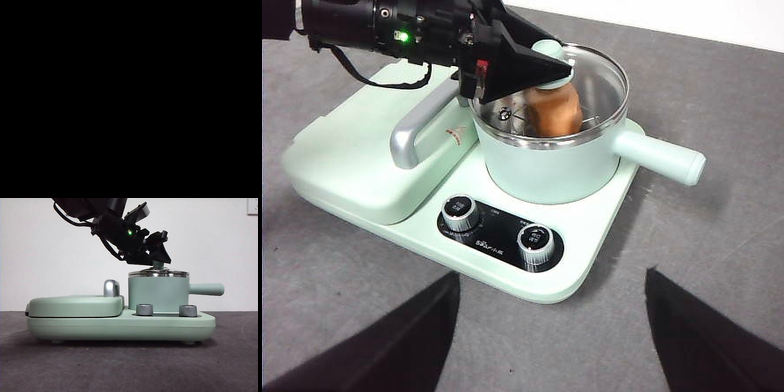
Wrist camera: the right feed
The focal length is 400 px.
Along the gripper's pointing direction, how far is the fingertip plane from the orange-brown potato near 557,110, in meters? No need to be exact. approx. 0.28 meters
